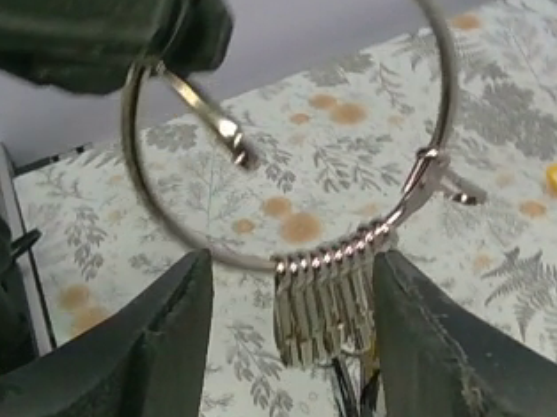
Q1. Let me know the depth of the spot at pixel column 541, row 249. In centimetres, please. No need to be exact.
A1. Approximately 58 cm.

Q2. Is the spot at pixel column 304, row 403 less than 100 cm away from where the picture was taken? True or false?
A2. True.

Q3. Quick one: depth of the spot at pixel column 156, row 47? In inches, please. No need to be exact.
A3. Approximately 5 in.

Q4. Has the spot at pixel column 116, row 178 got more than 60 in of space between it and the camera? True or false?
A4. False.

